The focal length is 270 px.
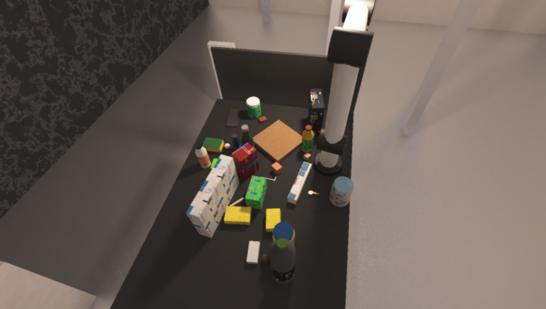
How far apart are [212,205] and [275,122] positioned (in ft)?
2.10

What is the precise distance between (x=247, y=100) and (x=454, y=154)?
197.1cm

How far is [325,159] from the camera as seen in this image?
4.164ft

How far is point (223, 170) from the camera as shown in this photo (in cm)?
111.3

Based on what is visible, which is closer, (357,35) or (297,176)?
(357,35)

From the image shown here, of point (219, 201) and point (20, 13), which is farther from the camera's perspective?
point (20, 13)

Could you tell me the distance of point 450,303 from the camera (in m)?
1.68

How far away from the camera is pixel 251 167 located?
1289mm

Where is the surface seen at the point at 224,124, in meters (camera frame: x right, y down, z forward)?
(-0.283, -0.174, 1.570)

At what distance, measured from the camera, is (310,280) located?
102.8 cm

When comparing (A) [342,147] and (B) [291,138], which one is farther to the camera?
(B) [291,138]

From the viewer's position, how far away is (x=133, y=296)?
3.348ft

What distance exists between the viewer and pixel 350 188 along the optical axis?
112.4 centimetres

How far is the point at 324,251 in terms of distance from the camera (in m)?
1.09

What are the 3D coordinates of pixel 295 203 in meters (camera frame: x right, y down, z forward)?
(0.103, 0.220, 1.219)

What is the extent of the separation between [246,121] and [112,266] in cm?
142.7

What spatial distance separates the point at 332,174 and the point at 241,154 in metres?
0.45
